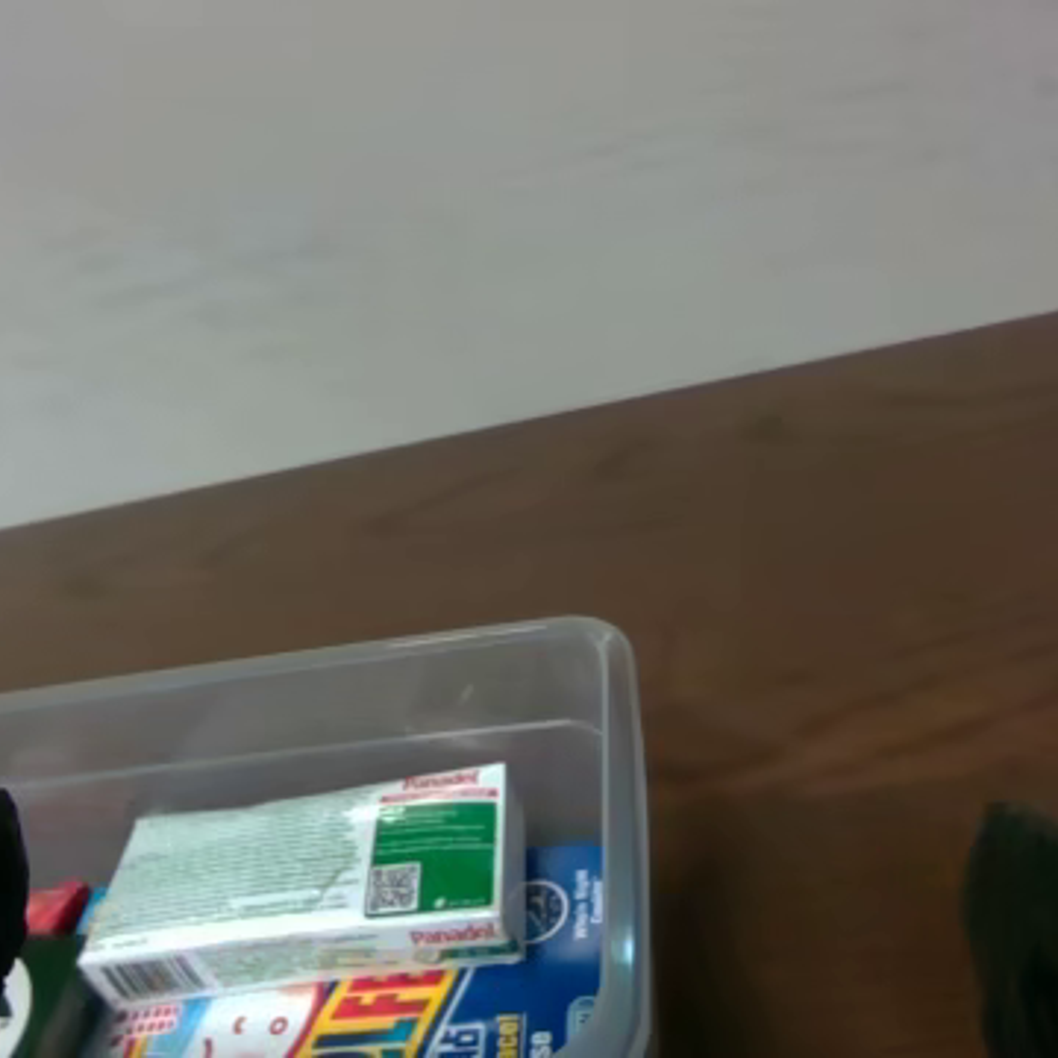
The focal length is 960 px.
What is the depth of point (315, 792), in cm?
28.9
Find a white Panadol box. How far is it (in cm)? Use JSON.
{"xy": [345, 883], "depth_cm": 24.9}
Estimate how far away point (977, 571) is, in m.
0.384
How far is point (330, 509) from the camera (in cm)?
58.2
